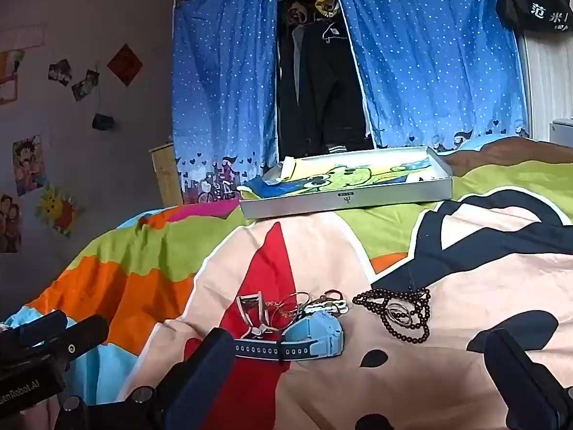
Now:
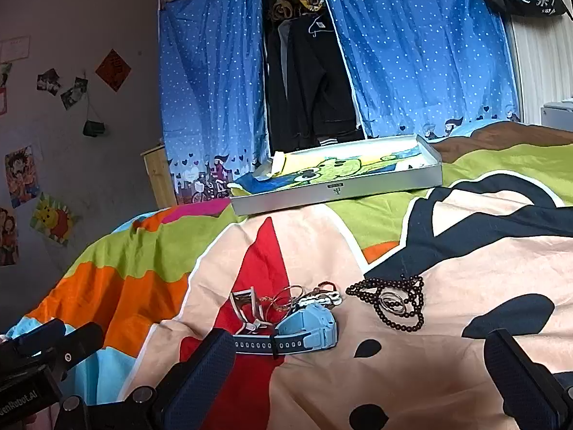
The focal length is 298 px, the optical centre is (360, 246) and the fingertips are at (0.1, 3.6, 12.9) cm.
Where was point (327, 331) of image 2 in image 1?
[334, 339]
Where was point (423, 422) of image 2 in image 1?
out of view
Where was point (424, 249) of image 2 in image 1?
[432, 261]
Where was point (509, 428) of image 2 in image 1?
out of view
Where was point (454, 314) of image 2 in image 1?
[460, 327]
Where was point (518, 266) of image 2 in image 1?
[524, 283]
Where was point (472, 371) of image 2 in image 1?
[477, 384]
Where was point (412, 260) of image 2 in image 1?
[419, 272]
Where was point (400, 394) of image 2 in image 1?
[405, 405]
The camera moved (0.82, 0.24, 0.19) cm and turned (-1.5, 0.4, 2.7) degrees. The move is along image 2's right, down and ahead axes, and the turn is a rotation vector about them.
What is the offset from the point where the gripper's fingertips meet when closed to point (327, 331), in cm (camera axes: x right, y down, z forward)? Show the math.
In image 1: (334, 339)
Lens distortion: small
Corrected for the turn = (334, 339) rotated by (1.5, -0.4, -2.7) degrees = (336, 332)
Disparity in x = 336 - 327 = 9 px, too small to triangulate
Estimated depth: about 27.7 cm
Right of the camera: about -3.1 cm
Down from the camera: about 8.2 cm
Offset = (right, down, depth) - fingertips = (-3.1, 8.2, 27.7) - (0.1, 3.6, 12.9) = (-3.2, 4.6, 14.8) cm
Is that point where the fingertips would close? no
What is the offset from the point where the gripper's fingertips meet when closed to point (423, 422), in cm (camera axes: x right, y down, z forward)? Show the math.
In image 1: out of view, so can't triangulate
Estimated depth: about 17.2 cm
Right of the camera: about 4.3 cm
Down from the camera: about 11.9 cm
Offset = (right, down, depth) - fingertips = (4.3, 11.9, 17.2) - (0.1, 3.6, 12.9) = (4.2, 8.3, 4.3) cm
Is that point where the fingertips would close? no
